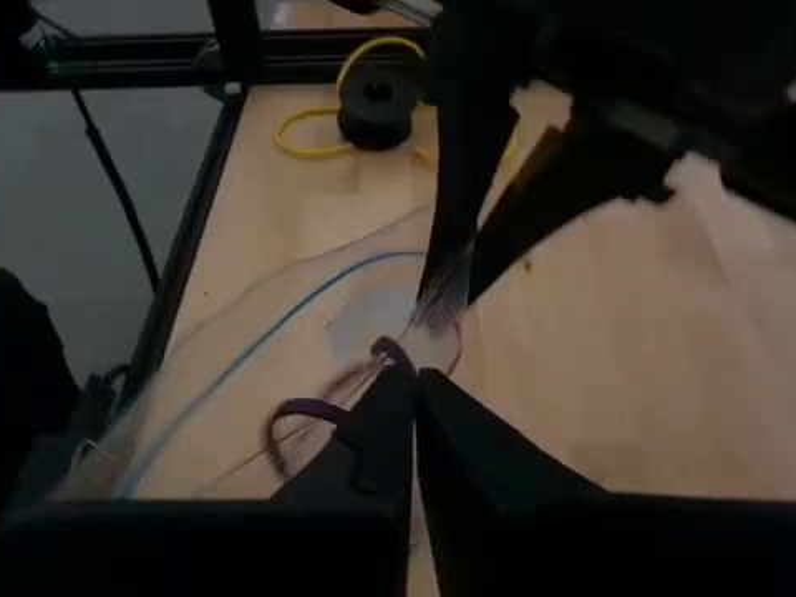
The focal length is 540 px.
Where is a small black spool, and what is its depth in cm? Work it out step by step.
Position in the image: (377, 92)
Edge pixels: (375, 150), (380, 67)
Apparent span = sqrt((380 - 375)^2 + (150 - 67)^2) = 83 px
Actual span ≈ 7.4 cm
Depth = focal length * actual span / apparent span = 540 * 7.4 / 83 = 48.1 cm
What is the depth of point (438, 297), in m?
0.161
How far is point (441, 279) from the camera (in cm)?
16.0
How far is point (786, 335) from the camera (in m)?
0.335
